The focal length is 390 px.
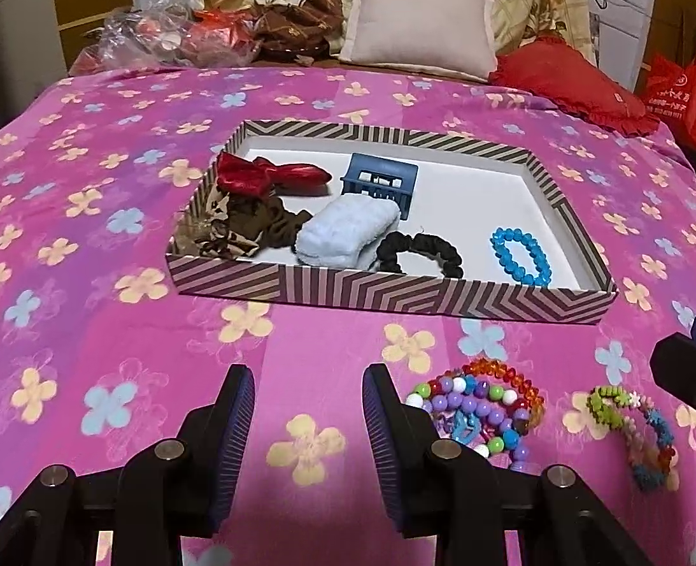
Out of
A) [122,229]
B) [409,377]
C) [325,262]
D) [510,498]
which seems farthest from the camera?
[122,229]

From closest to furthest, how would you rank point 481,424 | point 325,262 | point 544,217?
point 481,424
point 325,262
point 544,217

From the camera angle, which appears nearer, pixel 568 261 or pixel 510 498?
pixel 510 498

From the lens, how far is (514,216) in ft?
1.195

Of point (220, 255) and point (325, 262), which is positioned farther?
point (325, 262)

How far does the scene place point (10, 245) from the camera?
0.286 metres

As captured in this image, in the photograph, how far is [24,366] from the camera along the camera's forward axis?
20.2 cm

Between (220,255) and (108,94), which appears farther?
(108,94)

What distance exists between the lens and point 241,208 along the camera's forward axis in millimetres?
299

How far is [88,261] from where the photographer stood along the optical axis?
0.917ft

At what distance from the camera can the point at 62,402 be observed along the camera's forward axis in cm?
19.2

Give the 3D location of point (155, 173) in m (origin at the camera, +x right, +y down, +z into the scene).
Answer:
(-0.202, -0.116, 0.366)

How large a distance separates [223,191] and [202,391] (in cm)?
16.7

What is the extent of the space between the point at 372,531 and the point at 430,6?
3.579 ft

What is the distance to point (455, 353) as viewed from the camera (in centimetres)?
24.9

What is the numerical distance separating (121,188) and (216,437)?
1.207 feet

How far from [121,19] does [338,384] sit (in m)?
0.952

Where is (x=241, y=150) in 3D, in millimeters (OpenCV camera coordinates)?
(-112, -142, 391)

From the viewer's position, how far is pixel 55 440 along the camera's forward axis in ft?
0.568

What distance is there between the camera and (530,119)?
0.592 metres

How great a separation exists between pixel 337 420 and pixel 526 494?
152mm

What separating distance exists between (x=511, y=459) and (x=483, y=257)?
17.3 centimetres

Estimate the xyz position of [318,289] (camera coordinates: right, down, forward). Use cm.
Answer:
(-1.9, 0.4, 25.3)
